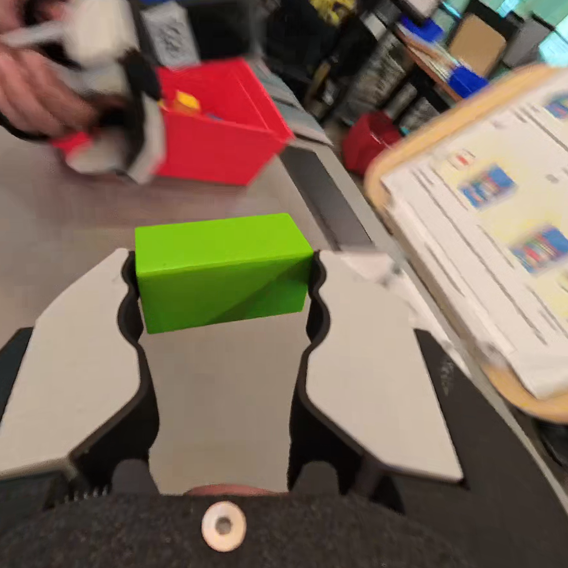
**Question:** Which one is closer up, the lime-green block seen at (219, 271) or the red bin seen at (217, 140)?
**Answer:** the lime-green block

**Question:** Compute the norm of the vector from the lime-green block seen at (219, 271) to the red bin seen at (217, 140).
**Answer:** 36.4 centimetres

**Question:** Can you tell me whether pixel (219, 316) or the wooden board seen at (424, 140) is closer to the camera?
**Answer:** pixel (219, 316)

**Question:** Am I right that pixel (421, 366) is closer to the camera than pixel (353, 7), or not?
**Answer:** yep

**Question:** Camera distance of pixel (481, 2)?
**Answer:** 232.2 centimetres

